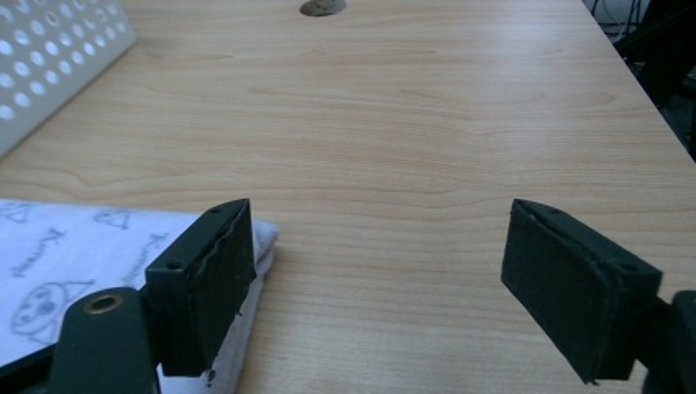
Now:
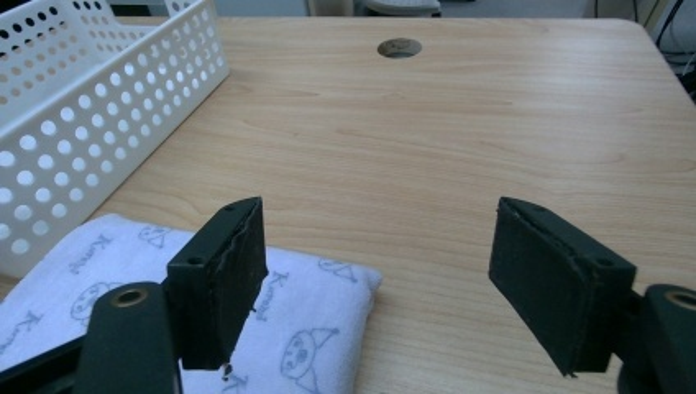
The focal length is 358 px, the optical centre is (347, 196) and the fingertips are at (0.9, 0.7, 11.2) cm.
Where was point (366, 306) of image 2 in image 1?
[263, 266]
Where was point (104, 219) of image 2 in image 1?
out of view
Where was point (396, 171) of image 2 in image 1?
[310, 125]
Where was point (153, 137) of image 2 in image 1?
[38, 109]
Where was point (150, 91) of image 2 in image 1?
[23, 54]
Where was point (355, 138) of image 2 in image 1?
[269, 96]
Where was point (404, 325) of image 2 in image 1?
[308, 282]
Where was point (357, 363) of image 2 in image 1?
[250, 329]
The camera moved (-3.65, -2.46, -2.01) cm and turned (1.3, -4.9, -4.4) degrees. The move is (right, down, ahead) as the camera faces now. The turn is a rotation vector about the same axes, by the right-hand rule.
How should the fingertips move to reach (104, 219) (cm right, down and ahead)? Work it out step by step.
Same point in image 1: out of view, so can't triangulate
Depth ~ 22.6 cm
Right of the camera ~ -15.5 cm
Down from the camera ~ 1.4 cm
From the fingertips = (right, down, depth) - fingertips = (-15.5, 1.4, 22.6) - (0.9, 0.7, 11.2) = (-16.4, 0.7, 11.4) cm
Between the fingers? no
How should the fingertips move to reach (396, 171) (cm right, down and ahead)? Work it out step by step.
Same point in image 1: (310, 125)
Lens distortion: small
With the camera's turn undone = (310, 125) rotated by (-1.3, 4.9, 4.4) degrees = (346, 132)
Parallax in x = 346 - 396 = -50 px
Pixels from centre = 346 - 347 = -1 px
Depth = (focal length * move right - pixels from centre * move ahead) / parallax = (358 * (-3.65) - (-1) * (-2.01)) / (-50) = (-1306.7 - 2.01) / (-50) = -1308.71 / (-50) = 26.2 cm
Right of the camera = (x - centre x) * depth / focal length = (396 - 347) * 26.2 / 358 = 3.6 cm
Down from the camera = (y - centre y) * depth / focal length = (171 - 196) * 26.2 / 358 = -1.8 cm
From the fingertips = (right, down, depth) - fingertips = (3.6, -1.8, 26.2) - (0.9, 0.7, 11.2) = (2.7, -2.5, 15.0) cm
Between the fingers? no
